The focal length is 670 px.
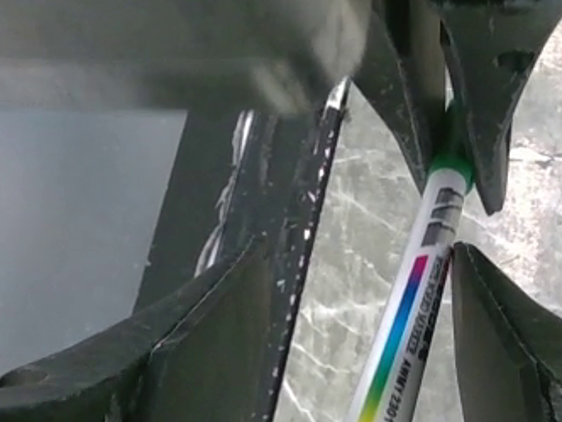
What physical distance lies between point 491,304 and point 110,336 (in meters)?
0.058

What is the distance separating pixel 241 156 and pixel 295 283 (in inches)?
3.74

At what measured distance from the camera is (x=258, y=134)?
1.422 feet

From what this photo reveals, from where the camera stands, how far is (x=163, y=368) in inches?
3.41

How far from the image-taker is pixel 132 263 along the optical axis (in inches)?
18.13

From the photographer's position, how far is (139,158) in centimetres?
48.6

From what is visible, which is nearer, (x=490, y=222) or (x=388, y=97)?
(x=388, y=97)

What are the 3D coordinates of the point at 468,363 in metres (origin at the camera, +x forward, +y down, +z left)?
(0.121, 0.028, -0.035)

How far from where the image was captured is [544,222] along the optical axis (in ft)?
1.059

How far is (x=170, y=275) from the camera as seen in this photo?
1.444 ft

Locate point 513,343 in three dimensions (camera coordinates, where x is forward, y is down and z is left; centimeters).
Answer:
(8.9, 1.8, -3.2)

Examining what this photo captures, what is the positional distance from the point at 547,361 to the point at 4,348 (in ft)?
1.587

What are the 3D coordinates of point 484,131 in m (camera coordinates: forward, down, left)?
(0.150, -0.019, -0.047)

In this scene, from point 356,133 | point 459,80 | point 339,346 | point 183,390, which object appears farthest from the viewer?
point 356,133

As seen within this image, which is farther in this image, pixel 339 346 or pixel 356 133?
pixel 356 133

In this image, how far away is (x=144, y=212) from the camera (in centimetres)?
46.8

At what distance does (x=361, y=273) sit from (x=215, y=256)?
100 millimetres

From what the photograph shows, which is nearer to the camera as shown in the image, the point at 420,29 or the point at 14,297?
the point at 420,29

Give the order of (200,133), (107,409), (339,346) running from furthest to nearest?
1. (200,133)
2. (339,346)
3. (107,409)

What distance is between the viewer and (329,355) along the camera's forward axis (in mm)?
369

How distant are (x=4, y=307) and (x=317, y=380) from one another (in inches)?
10.38

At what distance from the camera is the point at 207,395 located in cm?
10.5

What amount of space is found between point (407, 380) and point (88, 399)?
58 millimetres
